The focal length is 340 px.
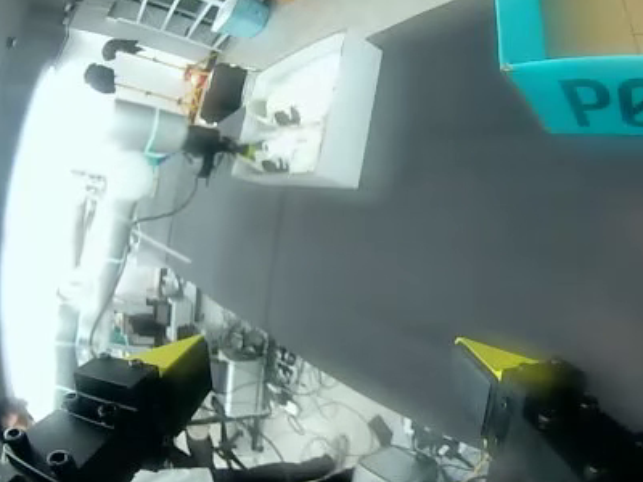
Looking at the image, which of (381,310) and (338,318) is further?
(338,318)

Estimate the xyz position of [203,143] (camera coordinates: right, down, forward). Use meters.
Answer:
(-0.266, -0.214, 0.706)

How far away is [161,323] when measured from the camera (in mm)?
3243

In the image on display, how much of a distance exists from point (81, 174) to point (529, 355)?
1.897m

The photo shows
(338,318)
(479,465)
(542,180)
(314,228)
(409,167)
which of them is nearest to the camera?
(542,180)

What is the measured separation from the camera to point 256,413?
2.107 m

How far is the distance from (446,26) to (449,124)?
0.199 m

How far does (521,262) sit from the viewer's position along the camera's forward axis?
0.361 metres

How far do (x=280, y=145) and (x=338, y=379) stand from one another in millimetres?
494

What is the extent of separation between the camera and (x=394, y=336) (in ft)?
1.659

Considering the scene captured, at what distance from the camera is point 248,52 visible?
11.196 feet

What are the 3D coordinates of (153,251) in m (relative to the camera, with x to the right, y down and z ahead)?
(-1.166, 0.086, 2.158)

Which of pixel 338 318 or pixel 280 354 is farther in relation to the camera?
pixel 280 354

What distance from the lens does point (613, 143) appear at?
10.62 inches

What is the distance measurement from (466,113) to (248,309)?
0.718 m

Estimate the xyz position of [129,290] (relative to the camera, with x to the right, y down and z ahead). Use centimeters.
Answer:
(-254.6, 68.2, 396.7)

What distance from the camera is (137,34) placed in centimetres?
365.9

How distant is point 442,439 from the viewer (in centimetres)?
99.8

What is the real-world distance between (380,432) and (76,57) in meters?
5.367

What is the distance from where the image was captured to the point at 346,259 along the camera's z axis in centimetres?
61.5

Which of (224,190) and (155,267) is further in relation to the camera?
(155,267)

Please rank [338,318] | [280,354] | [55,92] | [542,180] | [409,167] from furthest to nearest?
[55,92], [280,354], [338,318], [409,167], [542,180]

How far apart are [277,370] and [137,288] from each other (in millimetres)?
2899
